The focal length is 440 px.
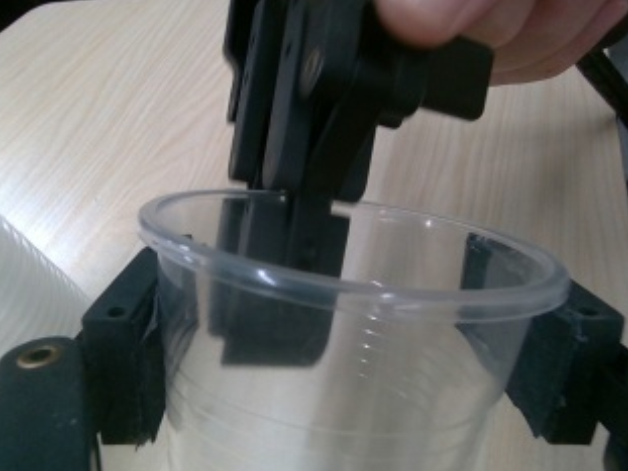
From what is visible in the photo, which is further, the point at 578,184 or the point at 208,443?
the point at 578,184

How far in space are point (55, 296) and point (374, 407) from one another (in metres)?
0.15

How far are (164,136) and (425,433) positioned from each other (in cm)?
27.8

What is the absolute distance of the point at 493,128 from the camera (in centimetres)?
24.8

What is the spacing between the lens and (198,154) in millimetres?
278

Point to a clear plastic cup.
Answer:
[342,419]

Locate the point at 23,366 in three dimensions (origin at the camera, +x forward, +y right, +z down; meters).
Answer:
(0.060, -0.042, 0.019)

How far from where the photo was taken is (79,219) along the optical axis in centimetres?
25.8

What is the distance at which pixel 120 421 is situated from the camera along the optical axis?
0.235ft

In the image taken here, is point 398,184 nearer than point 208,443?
No

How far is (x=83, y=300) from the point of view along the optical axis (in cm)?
18.8

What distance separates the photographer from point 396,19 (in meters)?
0.07

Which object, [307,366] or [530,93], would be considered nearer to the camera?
[307,366]

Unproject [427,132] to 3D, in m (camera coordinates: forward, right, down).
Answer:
(0.256, 0.064, -0.059)

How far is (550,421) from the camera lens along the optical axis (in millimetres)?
78

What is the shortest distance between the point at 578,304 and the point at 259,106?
0.299ft

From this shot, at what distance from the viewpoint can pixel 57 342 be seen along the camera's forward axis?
0.07 metres

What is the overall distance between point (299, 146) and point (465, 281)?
0.05 meters
